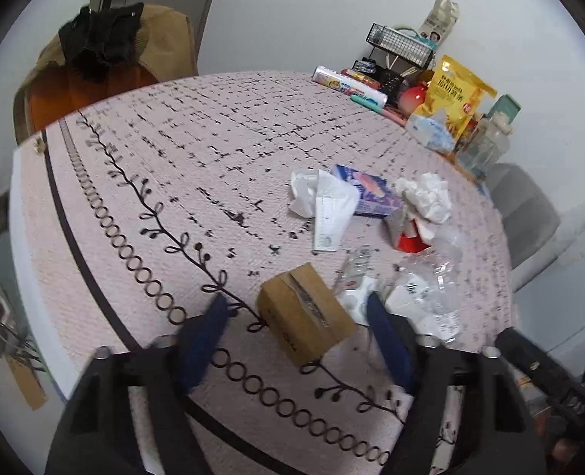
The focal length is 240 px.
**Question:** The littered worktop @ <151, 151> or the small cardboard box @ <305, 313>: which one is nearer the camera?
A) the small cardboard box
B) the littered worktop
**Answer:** A

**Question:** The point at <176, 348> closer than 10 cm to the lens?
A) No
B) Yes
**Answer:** B

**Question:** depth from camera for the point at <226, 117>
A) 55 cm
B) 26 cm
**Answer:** B

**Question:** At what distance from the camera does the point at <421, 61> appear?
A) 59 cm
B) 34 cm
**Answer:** A

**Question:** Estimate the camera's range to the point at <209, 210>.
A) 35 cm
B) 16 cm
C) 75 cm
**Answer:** B

